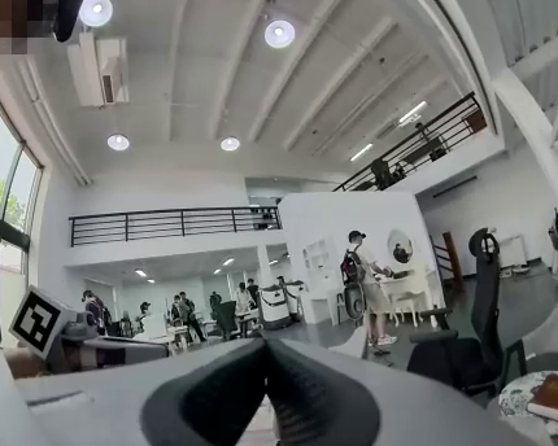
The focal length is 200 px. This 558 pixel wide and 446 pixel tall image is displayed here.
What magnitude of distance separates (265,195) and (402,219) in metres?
5.114

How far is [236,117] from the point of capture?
5.911 metres

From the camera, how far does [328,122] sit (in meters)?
6.814

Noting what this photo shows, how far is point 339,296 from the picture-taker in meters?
4.007

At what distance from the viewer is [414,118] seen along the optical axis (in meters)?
6.258

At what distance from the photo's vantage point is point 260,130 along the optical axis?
665.1 centimetres

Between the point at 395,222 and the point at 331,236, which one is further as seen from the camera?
the point at 331,236

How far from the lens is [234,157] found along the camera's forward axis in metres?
6.580

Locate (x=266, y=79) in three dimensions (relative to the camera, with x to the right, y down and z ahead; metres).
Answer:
(-0.303, -4.087, 4.966)

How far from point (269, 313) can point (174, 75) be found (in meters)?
6.363

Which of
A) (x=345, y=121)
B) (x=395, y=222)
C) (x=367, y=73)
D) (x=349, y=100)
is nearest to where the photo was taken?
(x=395, y=222)

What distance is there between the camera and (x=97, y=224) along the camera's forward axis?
403.8 cm

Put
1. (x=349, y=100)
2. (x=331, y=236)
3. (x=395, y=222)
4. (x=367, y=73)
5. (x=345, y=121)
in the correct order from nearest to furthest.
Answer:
(x=395, y=222) → (x=331, y=236) → (x=367, y=73) → (x=349, y=100) → (x=345, y=121)

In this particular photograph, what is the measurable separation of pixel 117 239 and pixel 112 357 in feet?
18.724

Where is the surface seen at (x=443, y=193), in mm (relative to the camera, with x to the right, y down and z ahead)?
(4159, -823, 4202)

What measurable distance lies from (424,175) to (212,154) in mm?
6120

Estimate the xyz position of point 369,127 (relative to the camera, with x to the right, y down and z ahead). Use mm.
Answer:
(3633, -3885, 7264)

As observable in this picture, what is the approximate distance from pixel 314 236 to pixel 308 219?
50.5cm

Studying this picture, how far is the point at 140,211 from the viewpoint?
465.5cm

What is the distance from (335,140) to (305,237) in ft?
15.773

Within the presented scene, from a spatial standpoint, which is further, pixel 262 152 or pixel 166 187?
pixel 262 152

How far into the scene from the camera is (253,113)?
19.583ft

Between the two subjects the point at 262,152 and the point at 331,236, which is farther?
the point at 262,152
